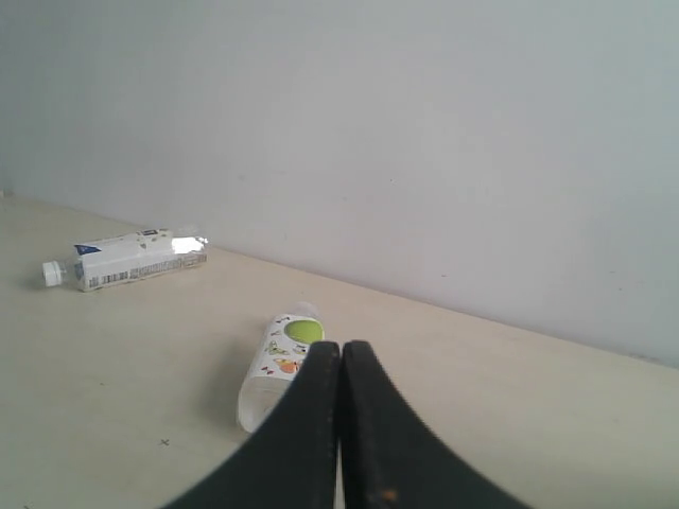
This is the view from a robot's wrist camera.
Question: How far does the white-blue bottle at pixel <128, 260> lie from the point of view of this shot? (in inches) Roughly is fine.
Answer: Roughly 27 in.

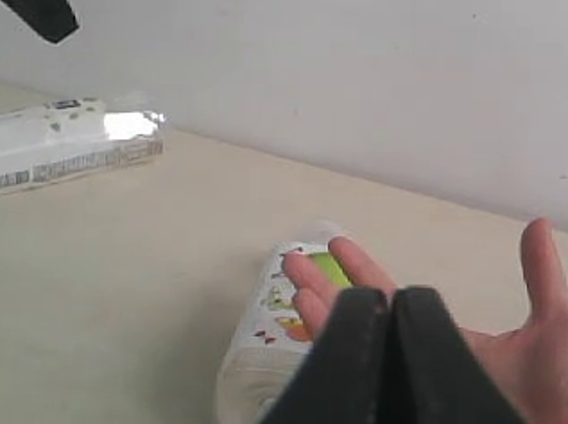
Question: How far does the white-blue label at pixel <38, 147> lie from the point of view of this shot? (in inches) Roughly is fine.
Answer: Roughly 28 in.

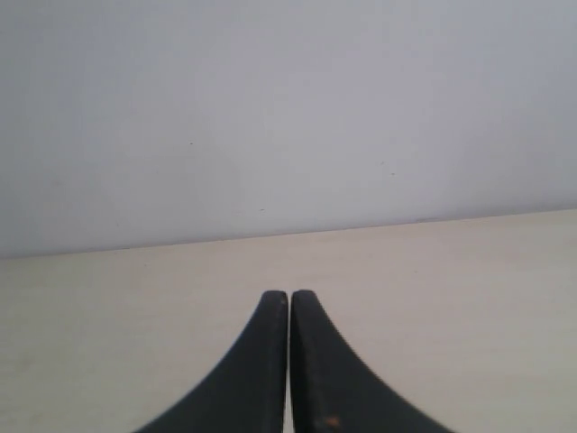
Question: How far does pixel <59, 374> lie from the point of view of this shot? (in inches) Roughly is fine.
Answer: Roughly 18 in.

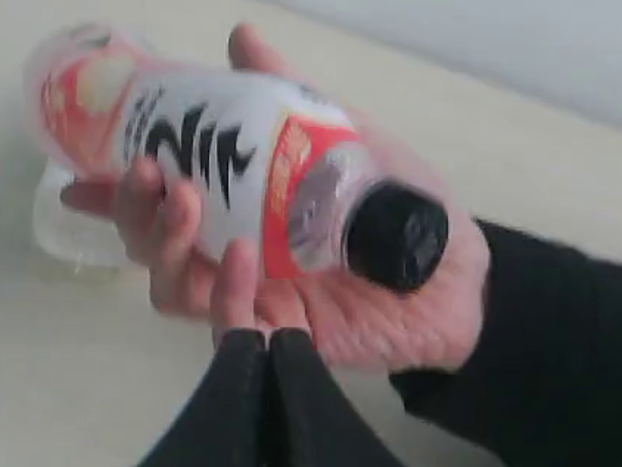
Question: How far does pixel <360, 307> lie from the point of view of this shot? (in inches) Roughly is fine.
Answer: Roughly 11 in.

